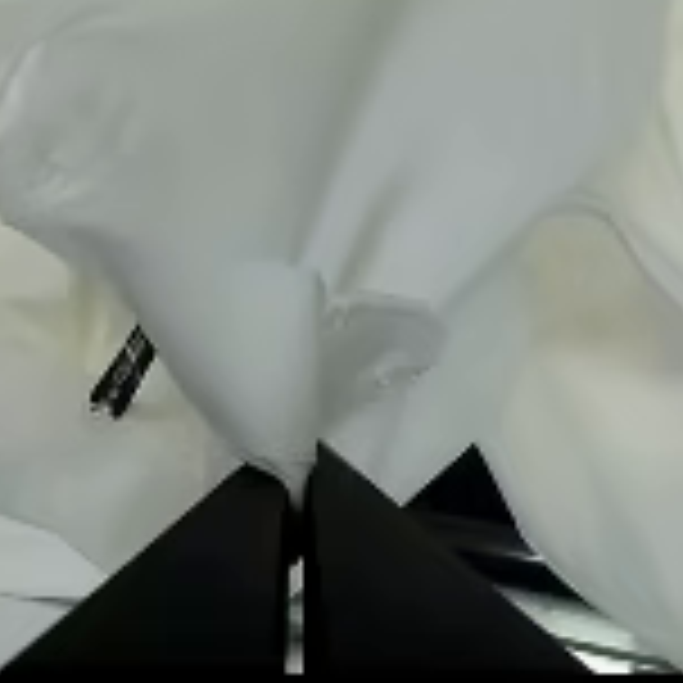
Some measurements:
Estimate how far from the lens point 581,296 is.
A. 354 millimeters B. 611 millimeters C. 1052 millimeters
A.

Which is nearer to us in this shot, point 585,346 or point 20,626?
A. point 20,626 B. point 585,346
B.

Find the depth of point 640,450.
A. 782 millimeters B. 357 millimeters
B.

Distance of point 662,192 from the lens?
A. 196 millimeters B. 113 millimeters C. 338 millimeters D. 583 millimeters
C.

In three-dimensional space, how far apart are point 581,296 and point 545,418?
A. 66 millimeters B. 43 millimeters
B.

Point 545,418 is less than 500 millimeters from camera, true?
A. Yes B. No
A.

